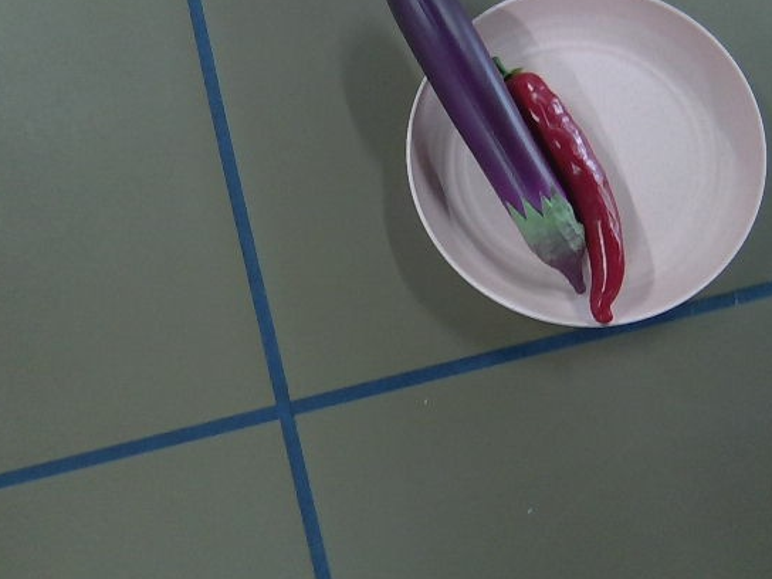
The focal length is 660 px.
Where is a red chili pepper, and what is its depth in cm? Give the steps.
Pixel: (582, 178)
Opposite edges: (533, 74), (617, 292)
Span in the image = sqrt((617 - 533)**2 + (292 - 74)**2) = 234 px
True span ~ 14.9 cm
Depth = focal length * true span / span in the image = 660 * 14.9 / 234 = 42.0 cm
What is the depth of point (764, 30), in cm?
45.7
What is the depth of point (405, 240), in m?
0.450
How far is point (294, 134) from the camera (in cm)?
46.5
